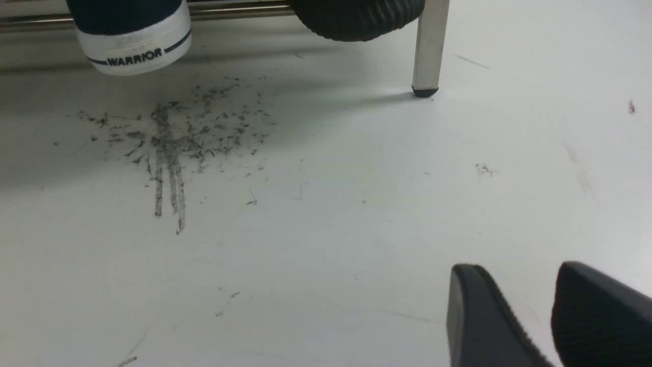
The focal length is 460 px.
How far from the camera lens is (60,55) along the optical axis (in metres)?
0.452

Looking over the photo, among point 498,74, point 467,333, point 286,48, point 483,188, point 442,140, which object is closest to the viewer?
point 467,333

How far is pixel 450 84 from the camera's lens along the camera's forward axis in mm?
394

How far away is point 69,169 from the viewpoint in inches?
13.04

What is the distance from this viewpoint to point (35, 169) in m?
0.333

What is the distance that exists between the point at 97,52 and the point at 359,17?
15.9 cm

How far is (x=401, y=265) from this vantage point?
263mm

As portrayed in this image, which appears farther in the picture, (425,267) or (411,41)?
(411,41)

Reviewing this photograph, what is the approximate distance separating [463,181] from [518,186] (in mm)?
35

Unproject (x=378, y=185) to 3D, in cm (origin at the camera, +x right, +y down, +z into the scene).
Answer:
(2.9, -0.5, 31.0)

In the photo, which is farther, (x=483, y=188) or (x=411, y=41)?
(x=411, y=41)

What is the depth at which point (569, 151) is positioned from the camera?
1.074 feet

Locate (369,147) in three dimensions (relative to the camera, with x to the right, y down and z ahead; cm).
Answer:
(2.5, -3.3, 33.8)

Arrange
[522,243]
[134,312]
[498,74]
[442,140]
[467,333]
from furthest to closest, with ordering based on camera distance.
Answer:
[498,74], [442,140], [522,243], [134,312], [467,333]

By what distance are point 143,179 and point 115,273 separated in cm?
7.9

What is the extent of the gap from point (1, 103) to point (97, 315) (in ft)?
0.851

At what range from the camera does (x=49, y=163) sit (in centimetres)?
33.7

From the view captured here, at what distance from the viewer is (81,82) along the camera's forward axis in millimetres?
414

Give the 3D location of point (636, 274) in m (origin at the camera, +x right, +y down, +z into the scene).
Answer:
(0.165, 0.045, 0.254)

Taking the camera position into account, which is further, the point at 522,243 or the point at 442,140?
the point at 442,140

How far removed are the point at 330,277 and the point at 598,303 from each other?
0.587 feet

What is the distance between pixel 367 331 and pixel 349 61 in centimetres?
27.3

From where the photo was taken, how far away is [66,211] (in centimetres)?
30.2
